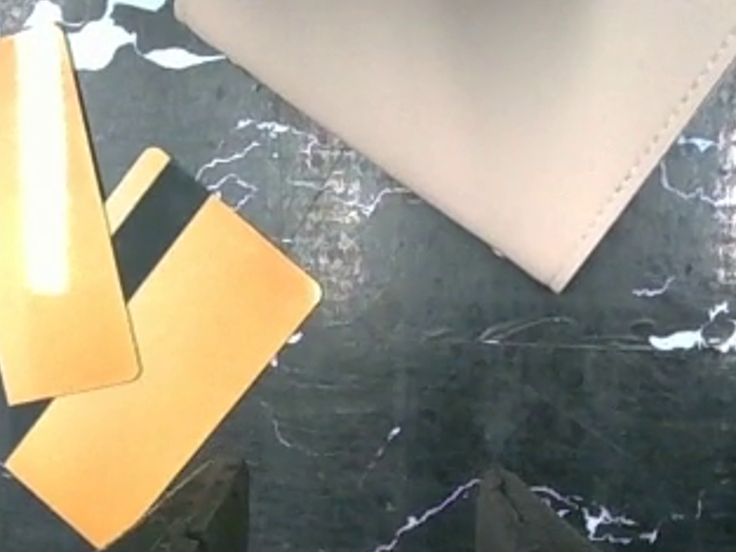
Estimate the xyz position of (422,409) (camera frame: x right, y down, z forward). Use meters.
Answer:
(0.012, 0.031, 0.233)

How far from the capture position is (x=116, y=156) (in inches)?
9.54

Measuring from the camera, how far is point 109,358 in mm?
243

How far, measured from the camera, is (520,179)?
0.731 feet

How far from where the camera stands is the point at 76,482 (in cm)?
24.6

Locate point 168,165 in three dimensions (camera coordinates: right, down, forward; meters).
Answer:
(-0.047, -0.025, 0.240)

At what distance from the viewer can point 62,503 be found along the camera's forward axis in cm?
24.6

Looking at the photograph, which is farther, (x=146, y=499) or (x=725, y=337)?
(x=146, y=499)

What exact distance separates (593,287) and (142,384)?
10.8cm

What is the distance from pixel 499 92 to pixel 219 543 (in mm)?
129

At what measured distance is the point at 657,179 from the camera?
0.23 metres

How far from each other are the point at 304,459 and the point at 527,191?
3.16 inches

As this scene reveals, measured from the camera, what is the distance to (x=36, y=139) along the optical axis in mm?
244

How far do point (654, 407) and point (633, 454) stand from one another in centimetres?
1.2

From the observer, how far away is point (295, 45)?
0.23 metres

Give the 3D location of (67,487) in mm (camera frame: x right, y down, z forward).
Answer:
(-74, 52, 246)

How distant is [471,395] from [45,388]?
0.10 m

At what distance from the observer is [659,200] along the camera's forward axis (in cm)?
22.5

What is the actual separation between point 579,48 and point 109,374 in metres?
0.13
